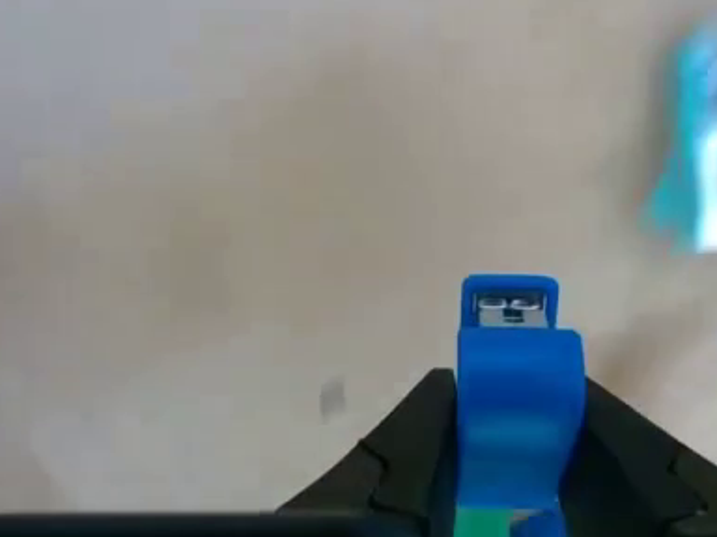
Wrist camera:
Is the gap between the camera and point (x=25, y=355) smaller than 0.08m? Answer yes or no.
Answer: no
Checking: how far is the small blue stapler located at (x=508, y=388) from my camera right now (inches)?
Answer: roughly 3in
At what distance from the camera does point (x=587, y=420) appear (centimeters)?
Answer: roughly 8cm
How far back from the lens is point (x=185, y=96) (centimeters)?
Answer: roughly 15cm
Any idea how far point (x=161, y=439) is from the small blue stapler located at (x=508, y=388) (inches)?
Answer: roughly 5in
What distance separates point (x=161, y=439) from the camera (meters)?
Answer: roughly 0.18m
